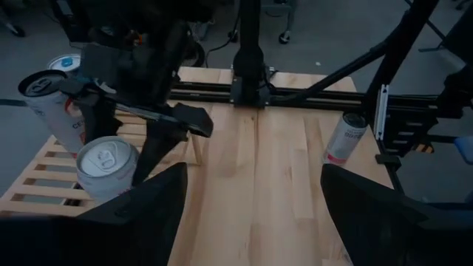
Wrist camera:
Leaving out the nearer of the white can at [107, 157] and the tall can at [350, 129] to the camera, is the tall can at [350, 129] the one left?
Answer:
Yes
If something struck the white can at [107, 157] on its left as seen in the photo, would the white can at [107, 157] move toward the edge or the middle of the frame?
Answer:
The middle
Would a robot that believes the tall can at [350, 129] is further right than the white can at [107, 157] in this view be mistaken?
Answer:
No
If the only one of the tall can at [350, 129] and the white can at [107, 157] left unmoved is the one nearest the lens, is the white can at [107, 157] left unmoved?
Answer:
Yes
